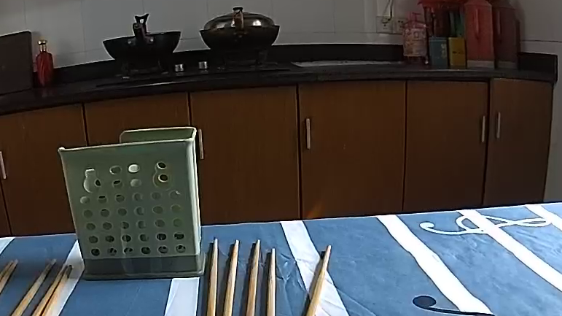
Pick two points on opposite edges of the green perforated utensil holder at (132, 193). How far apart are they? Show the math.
True size: about 12.9 cm
Opposite edges: (70, 208), (198, 200)
Size in pixels = sqrt((198 - 70)^2 + (208 - 200)^2) = 128 px
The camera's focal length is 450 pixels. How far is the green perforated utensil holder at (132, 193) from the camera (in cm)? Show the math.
Depth = focal length * true size / size in pixels = 450 * 12.9 / 128 = 45.4 cm
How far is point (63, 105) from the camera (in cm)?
148.3
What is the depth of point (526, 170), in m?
1.640
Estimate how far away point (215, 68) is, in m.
1.646
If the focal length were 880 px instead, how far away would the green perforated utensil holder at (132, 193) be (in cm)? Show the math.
Depth = focal length * true size / size in pixels = 880 * 12.9 / 128 = 88.7 cm
